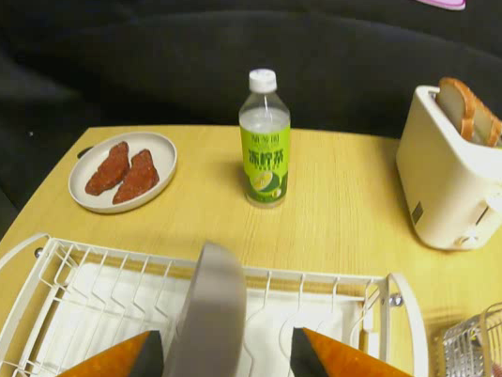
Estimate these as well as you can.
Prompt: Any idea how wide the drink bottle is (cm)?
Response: Just about 5.5 centimetres.

